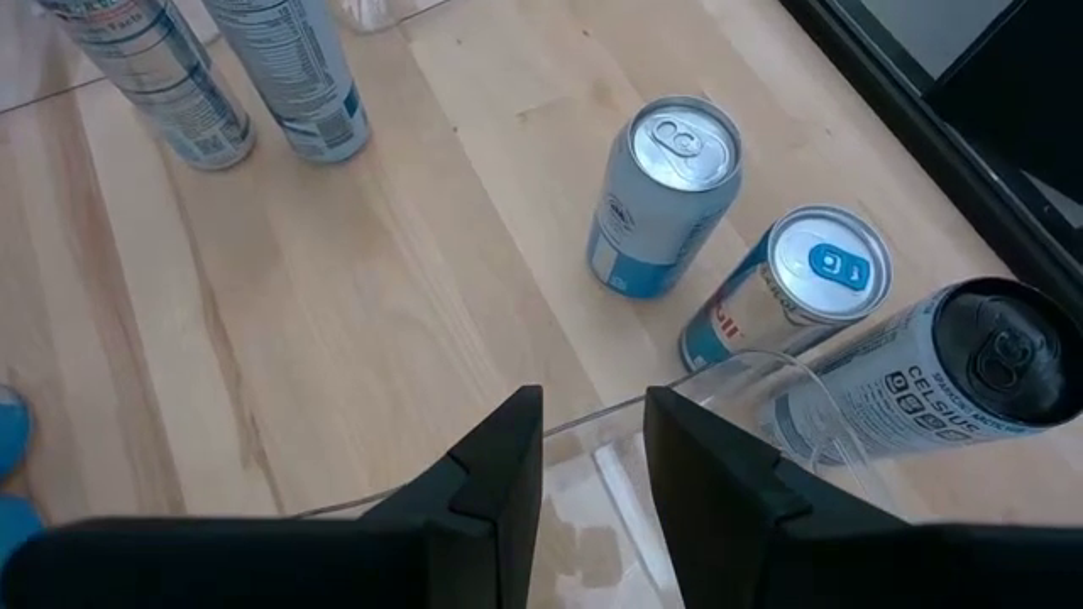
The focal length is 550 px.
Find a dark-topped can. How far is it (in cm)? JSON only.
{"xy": [956, 378], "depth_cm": 18.5}
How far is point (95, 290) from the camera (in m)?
0.341
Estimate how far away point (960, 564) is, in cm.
3.5
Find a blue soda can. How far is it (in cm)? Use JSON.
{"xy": [806, 286], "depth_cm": 21.8}
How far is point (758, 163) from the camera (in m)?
0.398
